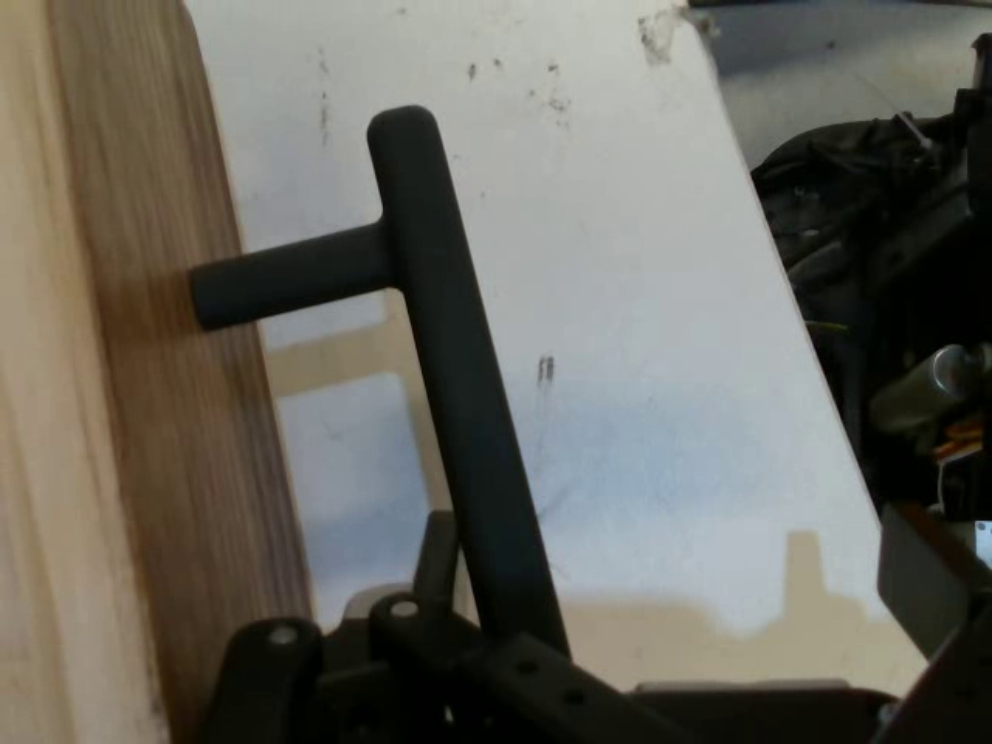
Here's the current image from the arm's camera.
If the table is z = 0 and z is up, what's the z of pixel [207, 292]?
Its height is 8 cm.
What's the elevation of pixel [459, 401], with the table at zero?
Its height is 8 cm.
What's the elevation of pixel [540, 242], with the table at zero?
Its height is 0 cm.
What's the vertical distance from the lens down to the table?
It's 25 cm up.
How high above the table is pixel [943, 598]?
Its height is 10 cm.
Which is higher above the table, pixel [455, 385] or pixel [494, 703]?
It's pixel [494, 703].
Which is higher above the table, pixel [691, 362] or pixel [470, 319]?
Pixel [470, 319] is higher.
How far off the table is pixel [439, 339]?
Its height is 8 cm.
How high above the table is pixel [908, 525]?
Its height is 9 cm.
